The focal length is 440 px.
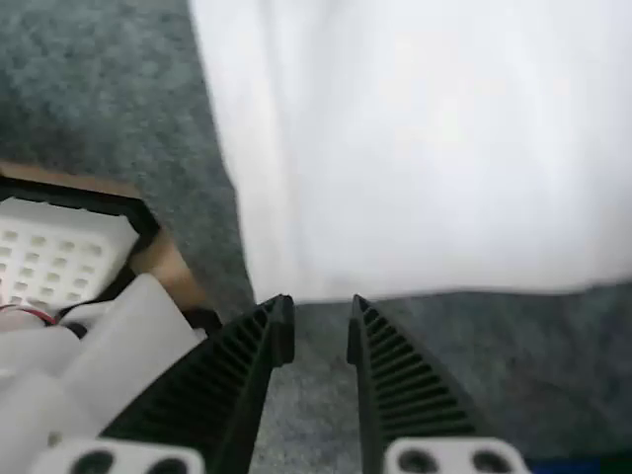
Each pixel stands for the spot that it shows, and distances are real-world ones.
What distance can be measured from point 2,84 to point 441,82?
0.144m

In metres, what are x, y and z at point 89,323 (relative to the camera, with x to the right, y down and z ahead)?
(-0.086, 0.031, 0.163)

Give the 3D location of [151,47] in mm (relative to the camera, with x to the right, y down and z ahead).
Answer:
(-53, -58, 136)

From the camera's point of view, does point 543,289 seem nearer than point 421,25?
No

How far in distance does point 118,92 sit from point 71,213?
0.049 metres

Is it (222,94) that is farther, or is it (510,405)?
(510,405)

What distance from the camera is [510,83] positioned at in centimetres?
12.5

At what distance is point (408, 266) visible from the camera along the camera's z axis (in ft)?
0.517

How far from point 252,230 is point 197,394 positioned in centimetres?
7.9

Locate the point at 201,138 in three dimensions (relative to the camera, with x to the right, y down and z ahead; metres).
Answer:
(-0.041, -0.033, 0.147)

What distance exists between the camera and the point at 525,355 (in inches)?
6.58

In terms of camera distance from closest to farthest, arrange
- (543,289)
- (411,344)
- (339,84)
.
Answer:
(411,344), (339,84), (543,289)

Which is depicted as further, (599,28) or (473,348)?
(473,348)

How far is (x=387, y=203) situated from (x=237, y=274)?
0.064 metres

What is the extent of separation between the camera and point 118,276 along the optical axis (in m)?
0.175

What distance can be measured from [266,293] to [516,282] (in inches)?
3.60

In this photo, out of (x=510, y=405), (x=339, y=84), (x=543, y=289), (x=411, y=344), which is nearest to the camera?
(x=411, y=344)

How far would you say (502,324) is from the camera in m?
0.163

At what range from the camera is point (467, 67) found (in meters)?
0.125

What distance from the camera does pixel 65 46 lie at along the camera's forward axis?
140mm

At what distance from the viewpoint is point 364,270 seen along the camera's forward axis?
161 mm

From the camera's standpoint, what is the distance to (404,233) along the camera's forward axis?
15.2 centimetres

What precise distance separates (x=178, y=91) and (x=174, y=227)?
0.163ft
